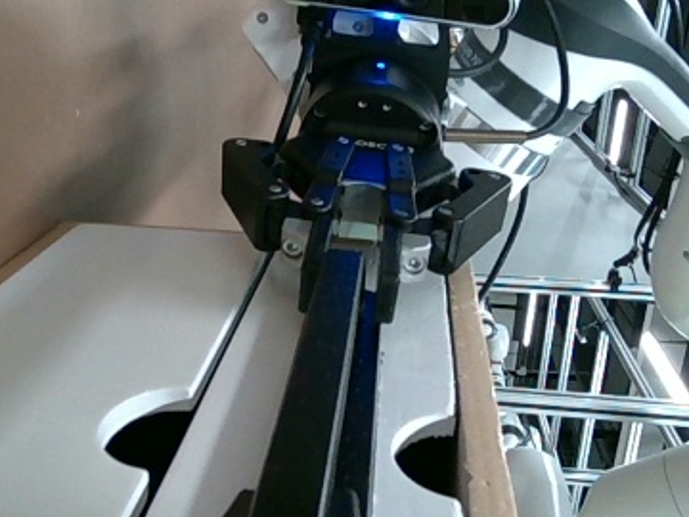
Prompt: Kindly provide the distance between the spot at pixel (443, 280) and the bar handle at pixel (314, 399). No need to be exact.
Response: Around 162 millimeters.

Prompt: Is the spot at pixel (73, 169) set back farther from the camera than the bar handle at pixel (314, 399)?
Response: Yes.

Prompt: Is the spot at pixel (159, 372) or is the spot at pixel (443, 280) the farther one from the camera?
Response: The spot at pixel (443, 280).

